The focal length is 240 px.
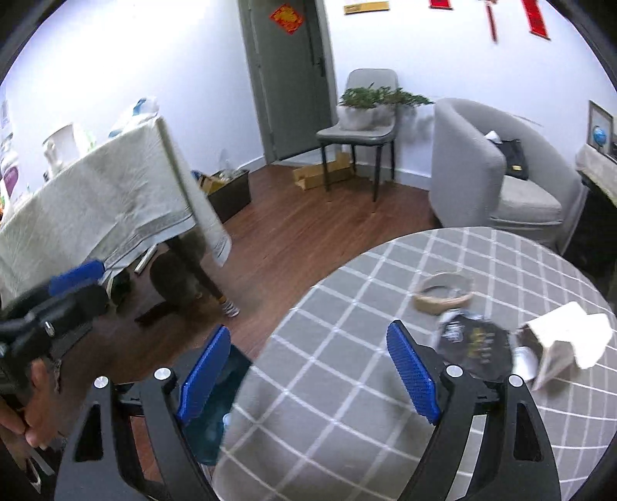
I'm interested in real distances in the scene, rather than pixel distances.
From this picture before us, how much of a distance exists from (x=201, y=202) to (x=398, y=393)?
1.827 feet

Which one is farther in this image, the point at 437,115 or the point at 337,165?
the point at 337,165

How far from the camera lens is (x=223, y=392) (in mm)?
544

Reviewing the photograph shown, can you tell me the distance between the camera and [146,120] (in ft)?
1.589

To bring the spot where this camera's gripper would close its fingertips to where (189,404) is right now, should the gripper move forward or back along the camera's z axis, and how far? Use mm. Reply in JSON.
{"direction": "back", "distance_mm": 69}

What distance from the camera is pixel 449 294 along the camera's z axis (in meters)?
0.193

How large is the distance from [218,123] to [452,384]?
2.122 m

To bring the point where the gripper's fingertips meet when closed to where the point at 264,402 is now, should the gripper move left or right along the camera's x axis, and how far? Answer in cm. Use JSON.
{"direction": "left", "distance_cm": 3.2}

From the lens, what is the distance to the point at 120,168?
0.357 m

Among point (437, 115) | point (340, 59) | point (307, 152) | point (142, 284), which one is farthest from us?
point (307, 152)

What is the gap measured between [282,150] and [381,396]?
245.4 centimetres

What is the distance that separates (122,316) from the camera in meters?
0.901

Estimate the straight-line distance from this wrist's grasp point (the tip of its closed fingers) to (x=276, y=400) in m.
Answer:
0.068

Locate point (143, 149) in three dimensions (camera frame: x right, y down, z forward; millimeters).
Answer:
(-356, -238, 379)

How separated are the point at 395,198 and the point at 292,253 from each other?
0.769 metres

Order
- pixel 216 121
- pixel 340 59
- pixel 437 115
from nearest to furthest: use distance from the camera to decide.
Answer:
1. pixel 437 115
2. pixel 340 59
3. pixel 216 121

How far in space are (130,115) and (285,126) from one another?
1.941 metres

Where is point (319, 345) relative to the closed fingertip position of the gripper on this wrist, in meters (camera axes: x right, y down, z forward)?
(0.008, 0.030, 0.047)

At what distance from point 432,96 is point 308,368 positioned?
5.065ft

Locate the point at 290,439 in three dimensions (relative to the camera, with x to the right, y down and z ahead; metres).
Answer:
(-0.011, 0.117, 0.122)

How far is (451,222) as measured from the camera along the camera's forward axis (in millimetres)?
844

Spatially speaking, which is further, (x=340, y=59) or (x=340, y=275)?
(x=340, y=59)

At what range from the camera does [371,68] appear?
1102 mm

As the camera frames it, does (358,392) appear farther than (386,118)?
No

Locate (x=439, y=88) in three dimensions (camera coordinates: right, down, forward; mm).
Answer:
(773, -1003, 953)

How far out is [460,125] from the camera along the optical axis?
0.625 metres

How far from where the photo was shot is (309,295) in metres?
0.216
